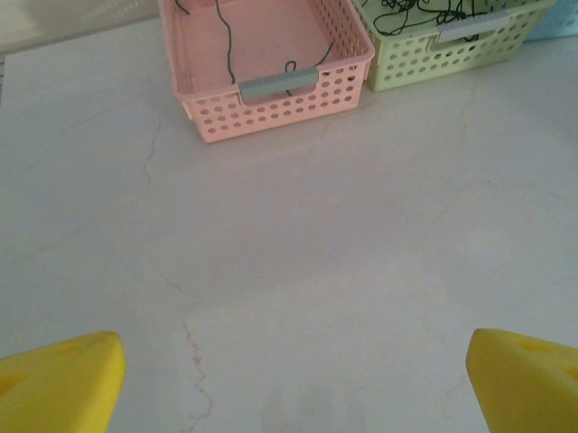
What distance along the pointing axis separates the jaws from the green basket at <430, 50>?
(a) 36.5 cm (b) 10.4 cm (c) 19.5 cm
a
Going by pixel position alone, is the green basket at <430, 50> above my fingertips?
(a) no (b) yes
b
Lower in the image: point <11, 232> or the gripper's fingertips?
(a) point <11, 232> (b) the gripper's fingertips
b
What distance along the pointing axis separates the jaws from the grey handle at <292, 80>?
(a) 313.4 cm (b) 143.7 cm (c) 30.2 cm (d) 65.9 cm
c
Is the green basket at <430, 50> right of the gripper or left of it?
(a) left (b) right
b
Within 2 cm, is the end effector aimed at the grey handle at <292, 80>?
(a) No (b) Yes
a
